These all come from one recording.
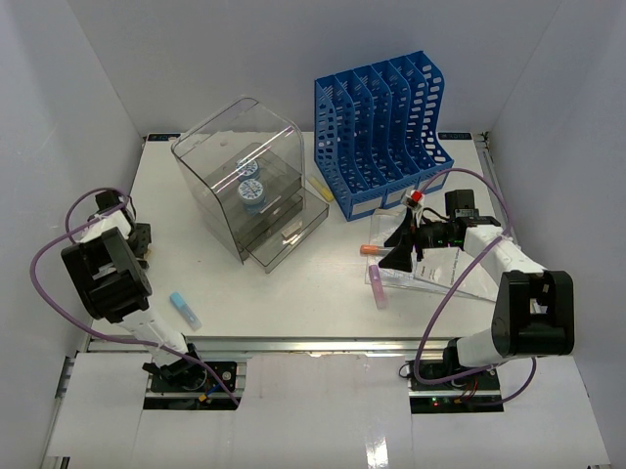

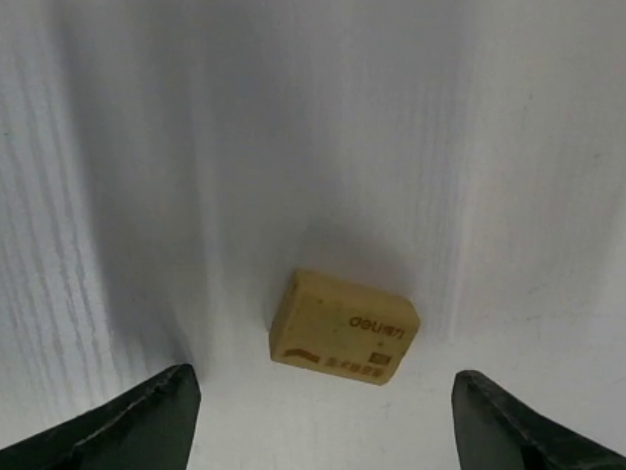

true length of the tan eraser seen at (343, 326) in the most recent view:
1.4 inches
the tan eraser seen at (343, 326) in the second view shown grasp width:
1.0 inches
